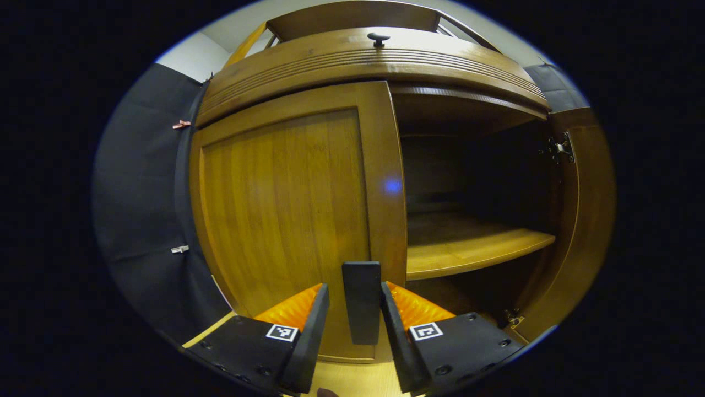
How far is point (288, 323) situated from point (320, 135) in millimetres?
167

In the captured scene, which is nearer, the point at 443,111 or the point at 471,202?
the point at 443,111

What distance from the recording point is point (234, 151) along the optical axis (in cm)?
16.2

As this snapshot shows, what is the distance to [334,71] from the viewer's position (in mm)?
134

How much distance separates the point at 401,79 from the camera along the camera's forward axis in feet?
0.438

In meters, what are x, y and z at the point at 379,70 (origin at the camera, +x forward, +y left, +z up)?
(0.128, -0.028, 0.149)

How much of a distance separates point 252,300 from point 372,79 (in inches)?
13.94

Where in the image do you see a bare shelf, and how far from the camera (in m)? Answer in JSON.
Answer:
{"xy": [473, 248], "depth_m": 0.187}

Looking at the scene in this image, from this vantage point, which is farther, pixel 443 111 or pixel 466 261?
pixel 443 111

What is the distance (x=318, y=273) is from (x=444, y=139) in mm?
500

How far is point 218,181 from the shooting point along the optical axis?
0.170 metres

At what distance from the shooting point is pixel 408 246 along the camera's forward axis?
0.779 ft

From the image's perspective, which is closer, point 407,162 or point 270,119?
point 270,119

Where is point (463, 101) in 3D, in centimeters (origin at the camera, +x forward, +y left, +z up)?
(14.4, -13.3, 13.6)

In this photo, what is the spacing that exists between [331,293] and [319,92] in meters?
0.241

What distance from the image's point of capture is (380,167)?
14.6cm

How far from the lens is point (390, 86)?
0.141 meters

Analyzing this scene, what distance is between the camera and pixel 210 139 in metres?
0.161
